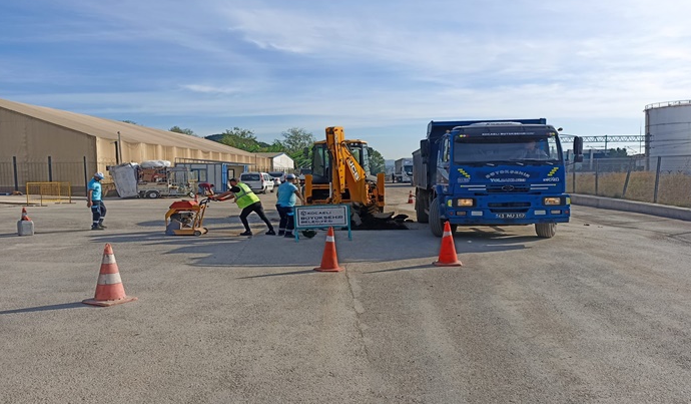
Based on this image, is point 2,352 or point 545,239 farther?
point 545,239

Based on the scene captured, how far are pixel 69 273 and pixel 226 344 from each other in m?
5.35

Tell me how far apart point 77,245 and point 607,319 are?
11.4 metres

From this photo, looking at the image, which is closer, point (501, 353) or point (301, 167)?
point (501, 353)

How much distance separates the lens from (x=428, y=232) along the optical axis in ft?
52.0

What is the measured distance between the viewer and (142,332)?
21.3ft

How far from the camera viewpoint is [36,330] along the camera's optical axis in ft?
21.7

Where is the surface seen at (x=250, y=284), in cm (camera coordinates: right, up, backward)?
(-138, -120, -909)

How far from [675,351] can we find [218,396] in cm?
406

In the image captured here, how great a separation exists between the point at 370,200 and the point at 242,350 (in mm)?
12205

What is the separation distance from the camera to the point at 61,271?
10429 mm

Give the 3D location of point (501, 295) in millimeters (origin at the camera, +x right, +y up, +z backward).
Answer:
(2016, -1205, -8071)

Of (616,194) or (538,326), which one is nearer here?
(538,326)

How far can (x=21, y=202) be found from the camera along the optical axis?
3104cm

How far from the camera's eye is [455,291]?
8.37 meters

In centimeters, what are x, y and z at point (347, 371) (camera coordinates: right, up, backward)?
(1, -142, -524)

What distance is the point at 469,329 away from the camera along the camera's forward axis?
21.2 feet

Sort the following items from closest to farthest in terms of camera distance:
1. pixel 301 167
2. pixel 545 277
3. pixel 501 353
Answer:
pixel 501 353 < pixel 545 277 < pixel 301 167

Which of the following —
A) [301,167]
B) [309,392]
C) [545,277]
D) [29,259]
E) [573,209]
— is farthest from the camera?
[573,209]

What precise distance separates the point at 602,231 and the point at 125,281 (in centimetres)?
1167

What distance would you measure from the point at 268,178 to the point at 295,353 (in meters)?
40.4

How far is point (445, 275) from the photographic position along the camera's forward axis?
9541 mm

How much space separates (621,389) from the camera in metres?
4.75
